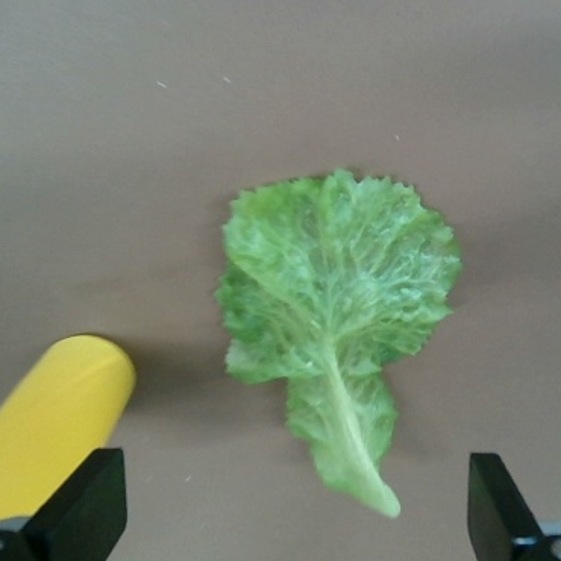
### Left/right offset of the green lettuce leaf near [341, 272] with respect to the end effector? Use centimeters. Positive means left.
-1.3

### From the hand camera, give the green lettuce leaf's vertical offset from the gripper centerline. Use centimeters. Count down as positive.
-3.8

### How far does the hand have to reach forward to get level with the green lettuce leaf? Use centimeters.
11.4

